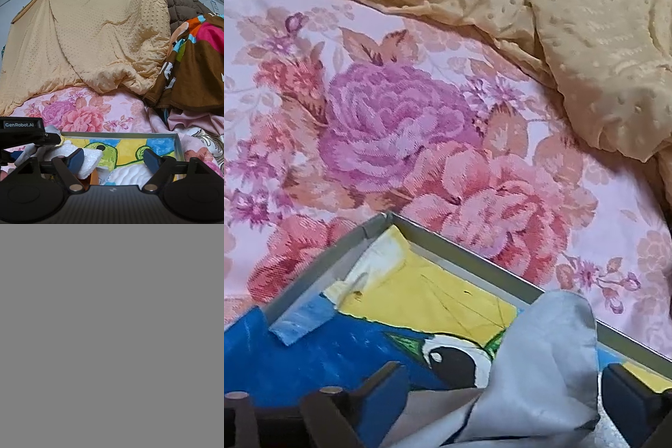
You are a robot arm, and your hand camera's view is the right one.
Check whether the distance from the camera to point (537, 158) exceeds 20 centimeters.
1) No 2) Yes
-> 2
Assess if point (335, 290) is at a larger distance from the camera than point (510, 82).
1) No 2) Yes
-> 1
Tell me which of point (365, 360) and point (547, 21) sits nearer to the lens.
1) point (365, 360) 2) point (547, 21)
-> 1
